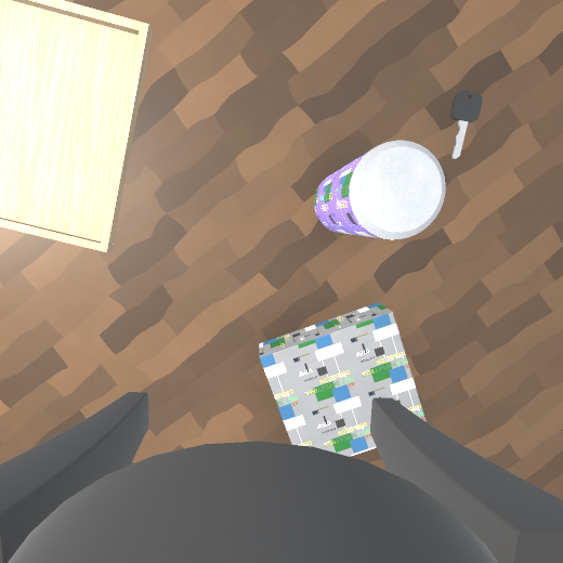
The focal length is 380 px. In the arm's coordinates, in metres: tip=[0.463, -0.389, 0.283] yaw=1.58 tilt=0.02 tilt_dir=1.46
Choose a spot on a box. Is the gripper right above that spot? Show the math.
Box: pixel (339, 378)
Going straight down, the gripper lands at: (256, 295)
Gap right in the image ≈ 0.070 m
Gap up in the image ≈ -0.063 m
Image right, in the arm's axes = (cos(yaw), sin(yaw)) = (cos(1.58), sin(1.58)) = (-0.009, 1.000)
Image up, in the arm's axes = (-sin(yaw), cos(yaw)) = (-1.000, -0.009)
Move = gap right * image right + gap up * image up = 0.070 * (-0.009, 1.000) + (-0.063) * (-1.000, -0.009) = (0.062, 0.071) m
New position = tip + move = (0.463, -0.389) + (0.062, 0.071) = (0.525, -0.318) m
Length of the move = sqrt(0.062^2 + 0.071^2) = 0.094 m
Lined up (within 0.02 m)? 0.094 >= 0.02, so no
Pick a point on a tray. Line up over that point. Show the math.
Tray: pixel (50, 116)
Going straight down, the gripper lands at: (256, 295)
Gap right in the image ≈ -0.176 m
Gap up in the image ≈ 0.151 m
Image right, in the arm's axes = (cos(yaw), sin(yaw)) = (cos(1.58), sin(1.58)) = (-0.009, 1.000)
Image up, in the arm's axes = (-sin(yaw), cos(yaw)) = (-1.000, -0.009)
Move = gap right * image right + gap up * image up = -0.176 * (-0.009, 1.000) + 0.151 * (-1.000, -0.009) = (-0.149, -0.177) m
New position = tip + move = (0.463, -0.389) + (-0.149, -0.177) = (0.314, -0.566) m
Length of the move = sqrt((-0.149)^2 + (-0.177)^2) = 0.231 m
Already lined up (within 0.02 m)? 0.231 >= 0.02, so no
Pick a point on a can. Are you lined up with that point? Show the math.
Can: pixel (383, 193)
Going straight down, the gripper lands at: (256, 295)
Gap right in the image ≈ 0.066 m
Gap up in the image ≈ 0.083 m
Image right, in the arm's axes = (cos(yaw), sin(yaw)) = (cos(1.58), sin(1.58)) = (-0.009, 1.000)
Image up, in the arm's axes = (-sin(yaw), cos(yaw)) = (-1.000, -0.009)
Move = gap right * image right + gap up * image up = 0.066 * (-0.009, 1.000) + 0.083 * (-1.000, -0.009) = (-0.084, 0.065) m
New position = tip + move = (0.463, -0.389) + (-0.084, 0.065) = (0.379, -0.324) m
Length of the move = sqrt((-0.084)^2 + 0.065^2) = 0.106 m
Lined up (within 0.02 m)? 0.106 >= 0.02, so no
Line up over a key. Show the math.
Key: pixel (465, 115)
Going straight down, the gripper lands at: (256, 295)
Gap right in the image ≈ 0.173 m
Gap up in the image ≈ 0.159 m
Image right, in the arm's axes = (cos(yaw), sin(yaw)) = (cos(1.58), sin(1.58)) = (-0.009, 1.000)
Image up, in the arm's axes = (-sin(yaw), cos(yaw)) = (-1.000, -0.009)
Move = gap right * image right + gap up * image up = 0.173 * (-0.009, 1.000) + 0.159 * (-1.000, -0.009) = (-0.161, 0.172) m
New position = tip + move = (0.463, -0.389) + (-0.161, 0.172) = (0.302, -0.217) m
Length of the move = sqrt((-0.161)^2 + 0.172^2) = 0.236 m
Already lined up (within 0.02 m)? 0.236 >= 0.02, so no
